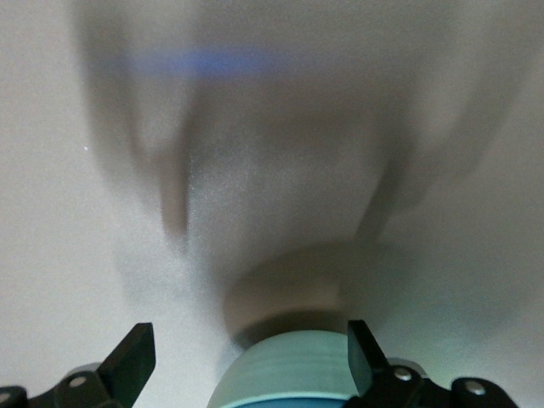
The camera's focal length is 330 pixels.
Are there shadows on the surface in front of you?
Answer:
Yes, several blurry shadows fall across the surface.
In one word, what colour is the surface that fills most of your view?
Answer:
Grey
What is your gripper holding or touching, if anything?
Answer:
It seems to be gripping a rounded, pale teal object, with one black finger against its right side.
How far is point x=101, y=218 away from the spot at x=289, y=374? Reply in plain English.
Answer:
I get 11.7 cm.
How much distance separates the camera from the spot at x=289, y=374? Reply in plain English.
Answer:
It's roughly 16.0 cm from the lens.
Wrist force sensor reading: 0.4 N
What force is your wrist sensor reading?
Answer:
0.4 N
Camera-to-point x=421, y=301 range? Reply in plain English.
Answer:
Close to 19.8 cm.
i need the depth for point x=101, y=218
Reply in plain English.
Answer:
15.2 cm.
